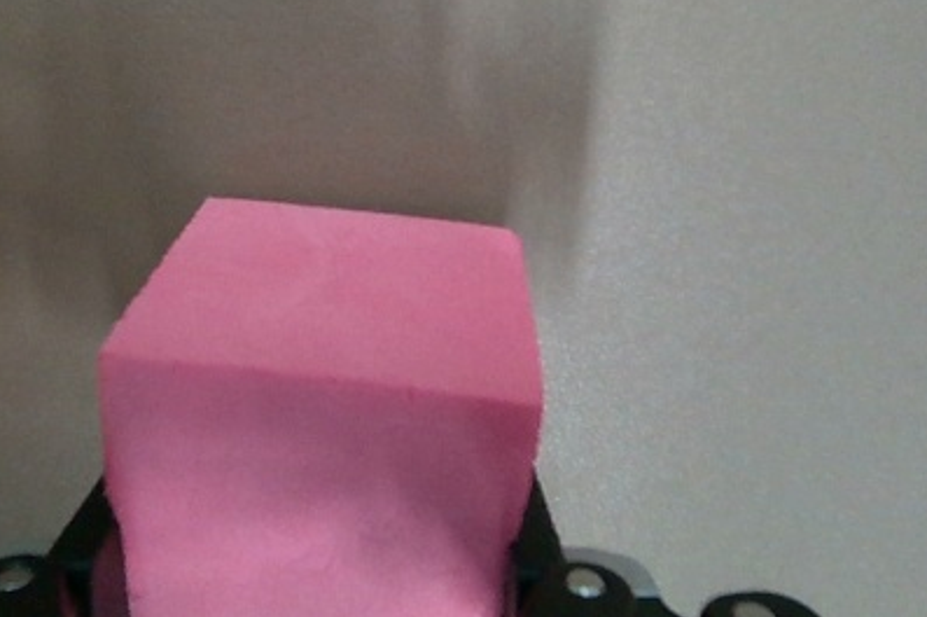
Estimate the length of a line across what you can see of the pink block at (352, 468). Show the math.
True size ~ 5.6 cm
Edges: (106, 442), (528, 487)
Size in pixels = sqrt((528 - 106)**2 + (487 - 442)**2) = 424 px
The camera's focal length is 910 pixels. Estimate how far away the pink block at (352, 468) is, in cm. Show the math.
Distance = focal length * true size / size in pixels = 910 * 5.6 / 424 = 12.0 cm
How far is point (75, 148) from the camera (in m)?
0.173
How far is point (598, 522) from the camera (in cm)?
19.3
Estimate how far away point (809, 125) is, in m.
0.169
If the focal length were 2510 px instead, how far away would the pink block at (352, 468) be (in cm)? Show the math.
Distance = focal length * true size / size in pixels = 2510 * 5.6 / 424 = 33.2 cm
